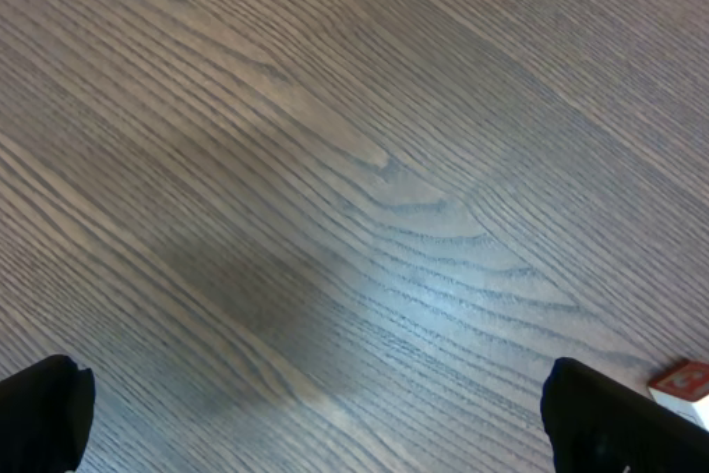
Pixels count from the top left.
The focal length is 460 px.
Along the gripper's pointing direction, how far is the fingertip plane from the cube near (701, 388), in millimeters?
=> 95
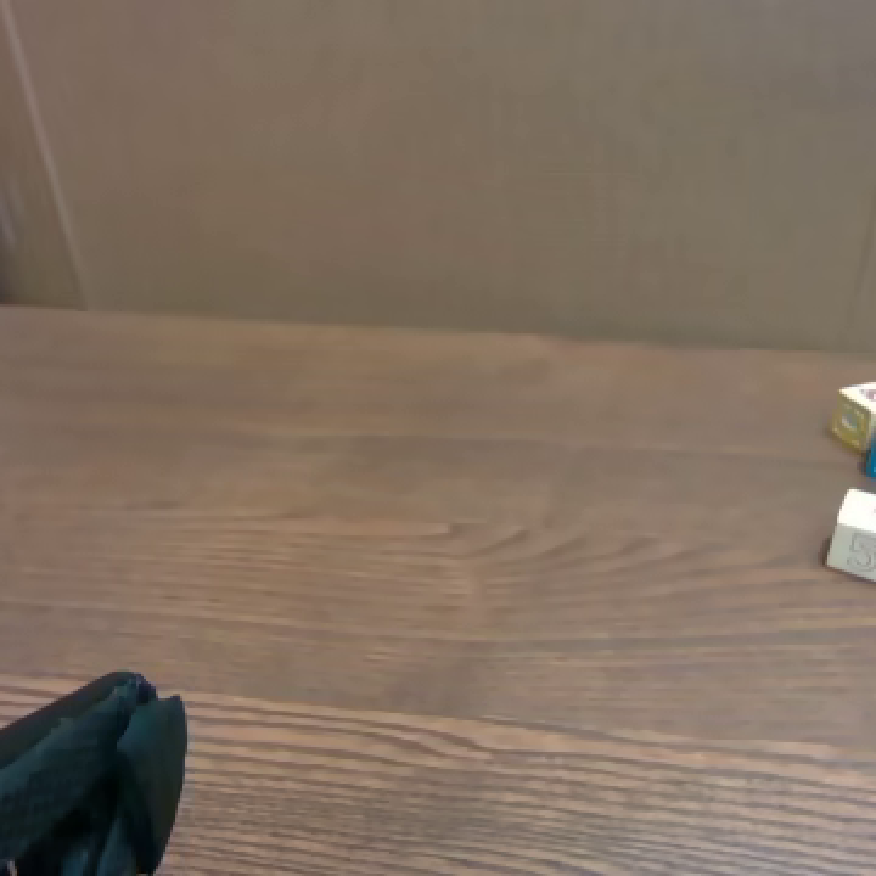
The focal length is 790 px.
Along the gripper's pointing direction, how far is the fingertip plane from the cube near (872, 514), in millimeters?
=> 238
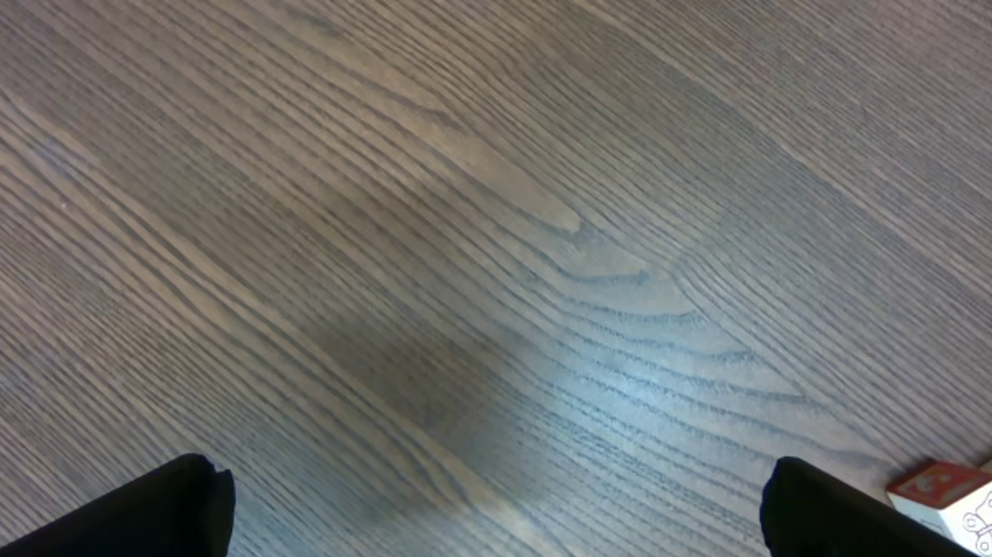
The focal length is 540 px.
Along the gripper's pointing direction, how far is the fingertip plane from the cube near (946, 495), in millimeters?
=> 95
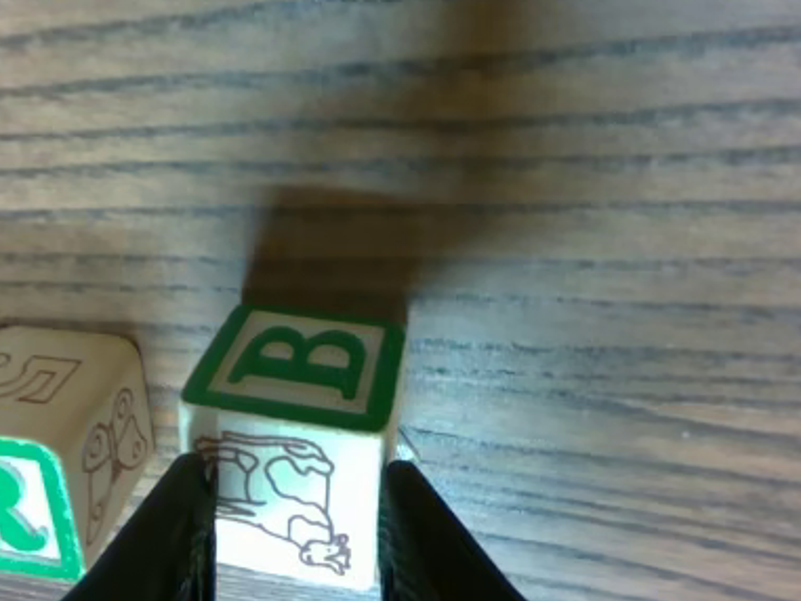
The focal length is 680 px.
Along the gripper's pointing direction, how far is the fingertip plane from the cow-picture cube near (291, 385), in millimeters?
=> 8
